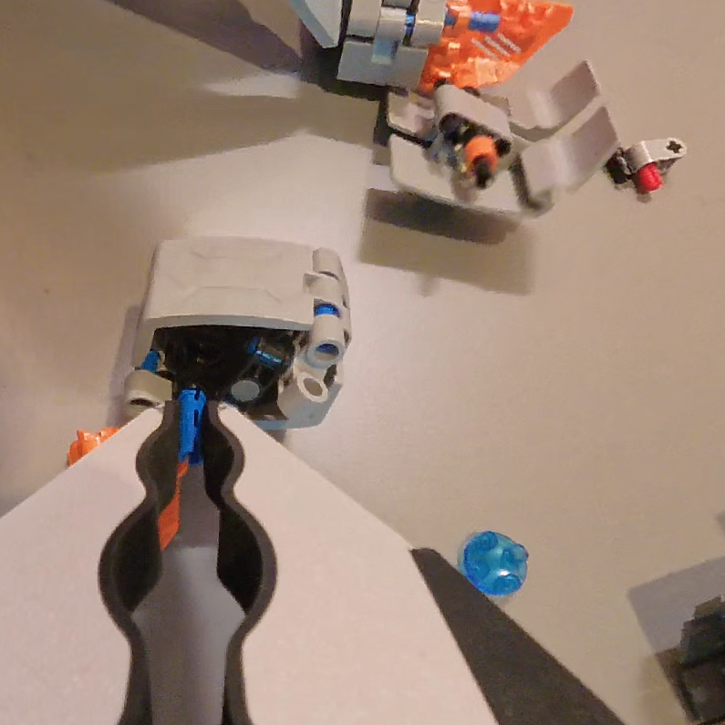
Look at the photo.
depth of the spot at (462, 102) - 22.2 centimeters
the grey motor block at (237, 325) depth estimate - 14.2 centimeters
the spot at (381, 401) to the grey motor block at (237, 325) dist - 6.8 centimeters
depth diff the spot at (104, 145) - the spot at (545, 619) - 2.9 centimeters
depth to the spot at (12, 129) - 20.8 centimeters
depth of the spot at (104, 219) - 20.4 centimeters
